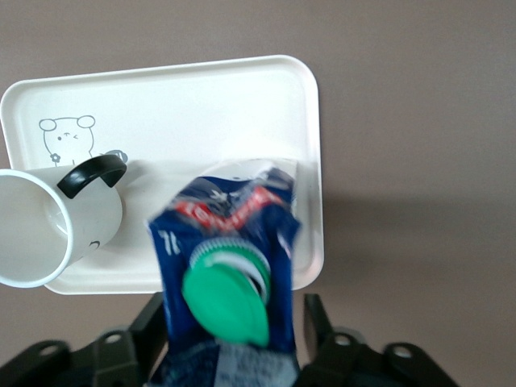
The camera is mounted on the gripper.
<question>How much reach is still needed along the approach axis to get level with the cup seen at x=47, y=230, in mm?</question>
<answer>148</answer>
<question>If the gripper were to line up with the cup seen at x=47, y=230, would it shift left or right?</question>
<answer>left</answer>
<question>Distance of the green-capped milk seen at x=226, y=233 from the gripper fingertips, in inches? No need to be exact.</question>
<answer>3</answer>
